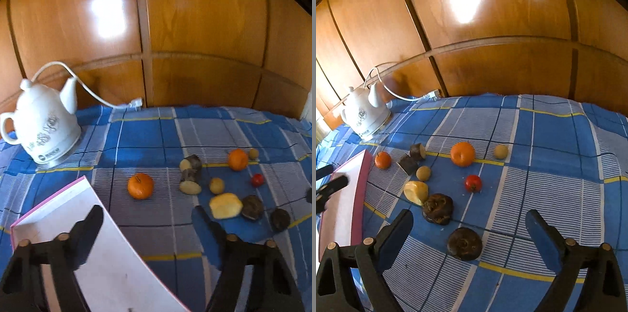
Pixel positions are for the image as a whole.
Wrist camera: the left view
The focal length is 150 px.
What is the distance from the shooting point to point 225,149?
0.300m

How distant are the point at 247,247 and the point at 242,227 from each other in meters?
0.161

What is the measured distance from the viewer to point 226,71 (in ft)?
1.180

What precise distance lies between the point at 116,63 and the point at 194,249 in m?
0.441

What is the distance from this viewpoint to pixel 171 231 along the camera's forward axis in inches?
7.38

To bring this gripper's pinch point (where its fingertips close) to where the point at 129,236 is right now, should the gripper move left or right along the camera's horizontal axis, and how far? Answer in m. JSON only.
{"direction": "left", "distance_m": 0.028}

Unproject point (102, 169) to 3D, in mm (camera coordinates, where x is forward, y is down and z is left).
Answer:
(260, 23, 99)

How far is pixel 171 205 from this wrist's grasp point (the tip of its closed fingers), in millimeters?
99

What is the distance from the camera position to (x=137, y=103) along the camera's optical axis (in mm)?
396

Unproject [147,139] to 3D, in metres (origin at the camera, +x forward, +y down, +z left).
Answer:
(0.318, -0.037, 0.018)

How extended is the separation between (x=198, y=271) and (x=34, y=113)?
1.236ft

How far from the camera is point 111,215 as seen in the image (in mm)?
202

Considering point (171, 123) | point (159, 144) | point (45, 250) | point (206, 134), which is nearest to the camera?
point (45, 250)

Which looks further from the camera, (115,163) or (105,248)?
(115,163)

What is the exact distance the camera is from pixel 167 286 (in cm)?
13.1

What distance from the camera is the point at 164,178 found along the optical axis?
9.90 inches

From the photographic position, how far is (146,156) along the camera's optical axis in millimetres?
282

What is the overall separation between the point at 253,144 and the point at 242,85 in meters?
0.224

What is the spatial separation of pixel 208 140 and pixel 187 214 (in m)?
0.183

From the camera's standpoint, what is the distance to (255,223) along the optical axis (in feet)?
0.609

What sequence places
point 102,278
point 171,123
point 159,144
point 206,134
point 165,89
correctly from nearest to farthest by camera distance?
point 102,278 → point 159,144 → point 206,134 → point 171,123 → point 165,89

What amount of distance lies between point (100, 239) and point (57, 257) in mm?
141

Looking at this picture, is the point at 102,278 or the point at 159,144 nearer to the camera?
the point at 102,278

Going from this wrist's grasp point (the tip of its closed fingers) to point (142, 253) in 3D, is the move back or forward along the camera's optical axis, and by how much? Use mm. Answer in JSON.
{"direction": "forward", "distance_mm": 37}

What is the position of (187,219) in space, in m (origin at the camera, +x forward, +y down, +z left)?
(0.199, 0.093, -0.048)

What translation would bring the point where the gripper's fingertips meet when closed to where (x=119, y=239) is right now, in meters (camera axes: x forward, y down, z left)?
(0.046, 0.069, 0.041)

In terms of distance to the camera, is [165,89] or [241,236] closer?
[241,236]
